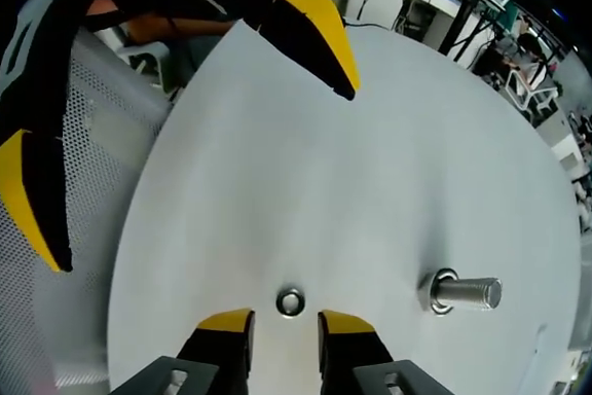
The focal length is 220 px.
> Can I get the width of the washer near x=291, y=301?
I'd put it at 1.9 cm.
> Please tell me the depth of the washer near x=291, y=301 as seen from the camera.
Estimated at 13.5 cm.
